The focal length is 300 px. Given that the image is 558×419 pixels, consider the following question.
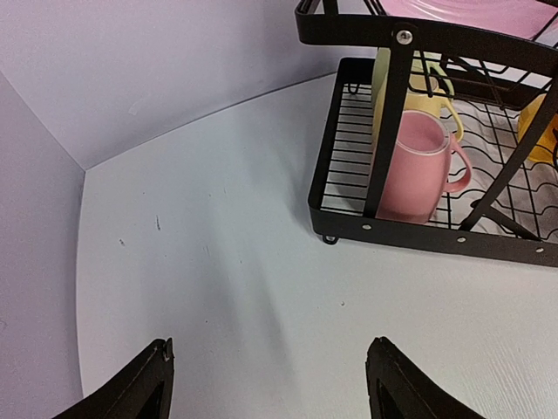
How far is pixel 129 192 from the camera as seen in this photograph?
434mm

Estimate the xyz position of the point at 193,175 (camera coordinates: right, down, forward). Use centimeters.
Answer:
(-11.4, -4.2, 42.4)

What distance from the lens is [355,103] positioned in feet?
1.446

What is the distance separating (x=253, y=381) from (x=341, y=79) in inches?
16.34

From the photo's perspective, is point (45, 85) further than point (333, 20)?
Yes

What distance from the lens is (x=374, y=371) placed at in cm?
8.5

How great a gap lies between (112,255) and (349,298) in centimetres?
31.7

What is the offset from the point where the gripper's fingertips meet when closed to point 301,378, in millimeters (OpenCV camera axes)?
(30, 116, 161)

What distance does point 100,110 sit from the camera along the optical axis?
0.439 m

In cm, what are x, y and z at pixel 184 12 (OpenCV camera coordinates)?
(-12.9, -28.5, 36.7)

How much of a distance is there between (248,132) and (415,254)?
0.299m

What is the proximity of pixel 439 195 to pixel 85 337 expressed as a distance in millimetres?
447

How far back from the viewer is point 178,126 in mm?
523

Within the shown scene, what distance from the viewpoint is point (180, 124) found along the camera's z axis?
522mm

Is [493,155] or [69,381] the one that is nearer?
[69,381]

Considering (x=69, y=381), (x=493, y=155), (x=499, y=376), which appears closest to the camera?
(x=499, y=376)

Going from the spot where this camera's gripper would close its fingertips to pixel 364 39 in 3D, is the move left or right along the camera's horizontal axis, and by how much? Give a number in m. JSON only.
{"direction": "right", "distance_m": 0.047}

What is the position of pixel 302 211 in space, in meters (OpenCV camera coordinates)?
(0.038, 0.009, 0.357)

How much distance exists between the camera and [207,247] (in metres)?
0.354

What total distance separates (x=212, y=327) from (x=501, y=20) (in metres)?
0.375

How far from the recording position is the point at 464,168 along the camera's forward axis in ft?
1.059

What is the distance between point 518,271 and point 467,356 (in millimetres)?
120

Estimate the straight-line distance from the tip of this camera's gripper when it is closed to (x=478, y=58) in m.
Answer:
0.163

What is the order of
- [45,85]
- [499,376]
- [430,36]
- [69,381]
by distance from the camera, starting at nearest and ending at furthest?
[430,36] < [499,376] < [69,381] < [45,85]

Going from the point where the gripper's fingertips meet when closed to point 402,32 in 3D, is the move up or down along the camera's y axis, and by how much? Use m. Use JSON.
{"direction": "up", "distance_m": 0.134}

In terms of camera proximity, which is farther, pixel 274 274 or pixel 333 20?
pixel 274 274

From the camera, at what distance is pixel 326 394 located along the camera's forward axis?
241 mm
